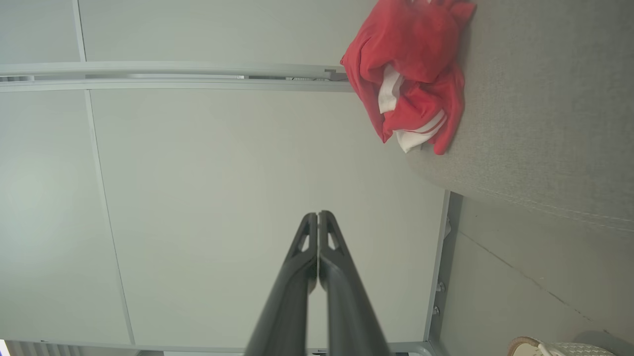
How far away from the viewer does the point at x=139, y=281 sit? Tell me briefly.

In camera coordinates, the point at x=139, y=281 has a depth of 85.7 centimetres.

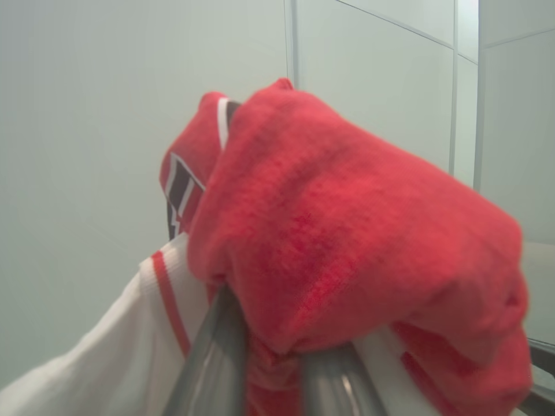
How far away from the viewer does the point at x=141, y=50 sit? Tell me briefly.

In camera coordinates, the point at x=141, y=50 has a depth of 59.7 centimetres.

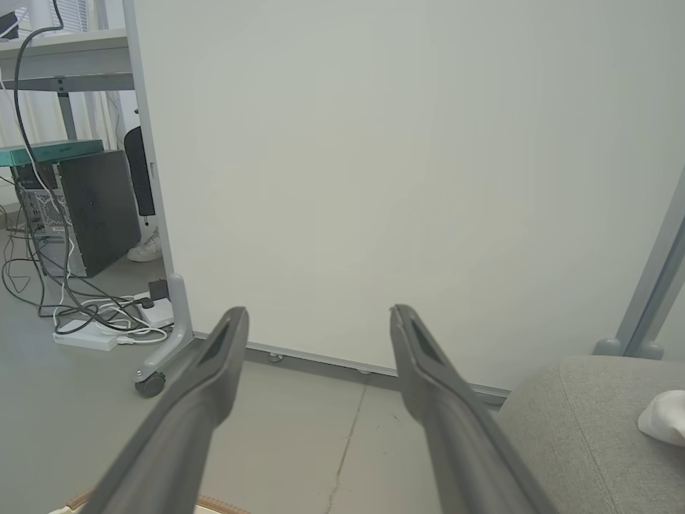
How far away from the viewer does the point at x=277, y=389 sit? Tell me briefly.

In camera coordinates, the point at x=277, y=389 has a depth of 83.8 centimetres.

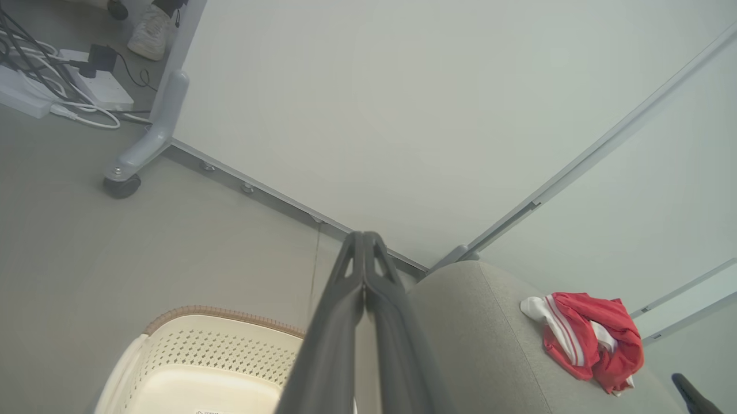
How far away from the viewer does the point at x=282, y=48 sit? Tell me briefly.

In camera coordinates, the point at x=282, y=48 has a depth of 58.4 centimetres.

